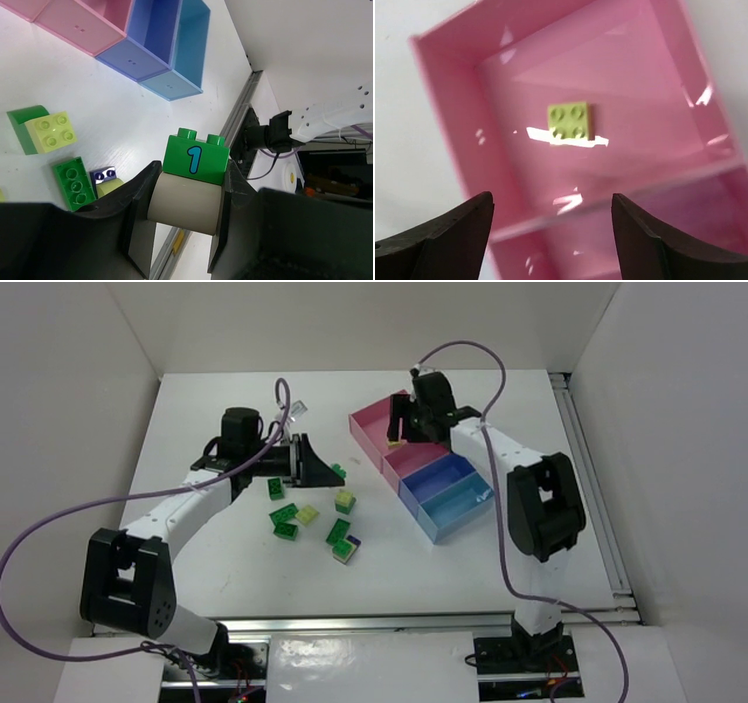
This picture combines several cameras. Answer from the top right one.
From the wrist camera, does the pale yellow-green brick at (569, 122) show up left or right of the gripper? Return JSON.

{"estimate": "right"}

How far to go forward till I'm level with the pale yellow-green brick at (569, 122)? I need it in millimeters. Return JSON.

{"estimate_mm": 80}

